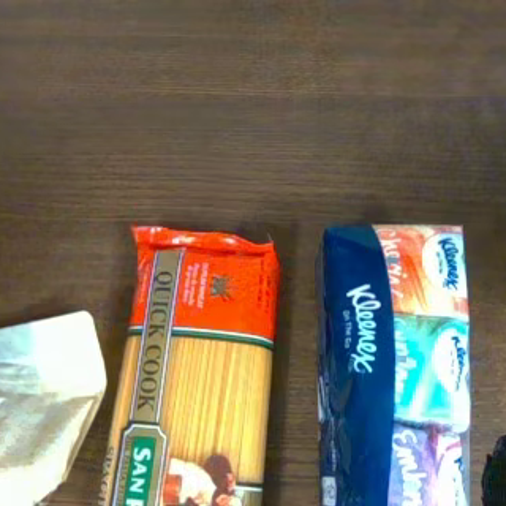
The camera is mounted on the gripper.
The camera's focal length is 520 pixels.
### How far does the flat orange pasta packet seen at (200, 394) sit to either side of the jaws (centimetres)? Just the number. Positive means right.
-2.0

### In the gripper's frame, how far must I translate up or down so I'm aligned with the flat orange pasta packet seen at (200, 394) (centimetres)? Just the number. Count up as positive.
-9.9

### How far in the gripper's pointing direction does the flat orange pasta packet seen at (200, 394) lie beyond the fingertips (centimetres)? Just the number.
14.9

